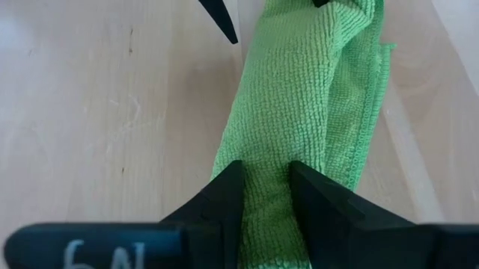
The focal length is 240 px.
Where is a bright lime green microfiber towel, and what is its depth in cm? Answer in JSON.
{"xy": [299, 112], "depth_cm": 10.7}
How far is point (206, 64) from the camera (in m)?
0.149
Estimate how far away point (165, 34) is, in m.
0.157
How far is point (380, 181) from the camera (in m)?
0.124
